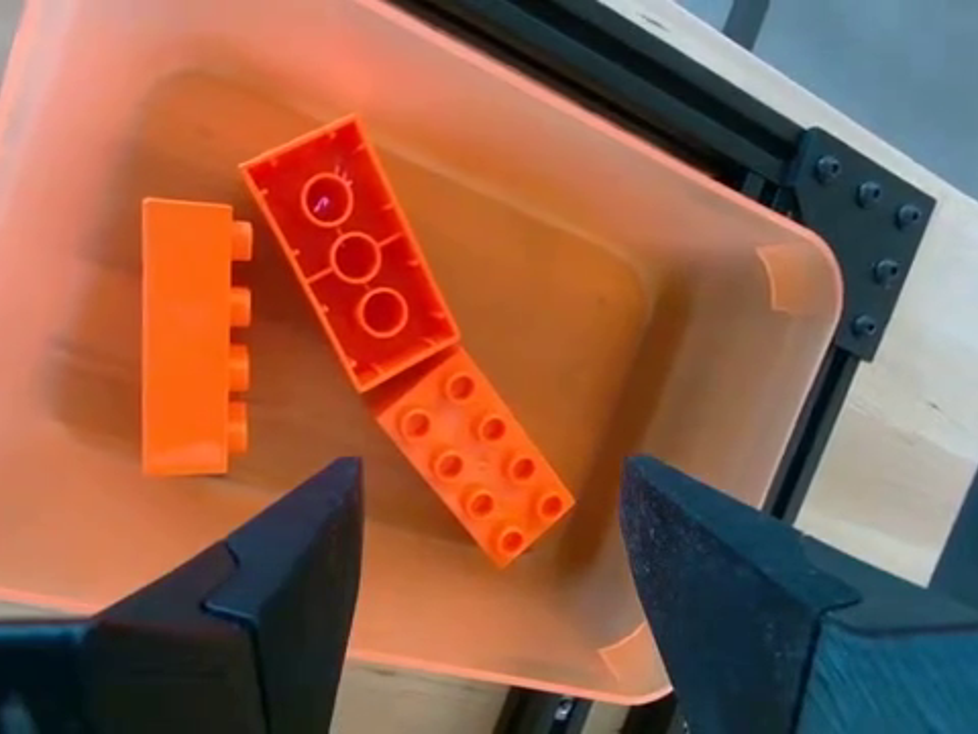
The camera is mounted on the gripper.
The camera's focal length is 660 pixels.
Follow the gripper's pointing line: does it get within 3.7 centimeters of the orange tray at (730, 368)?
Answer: nope
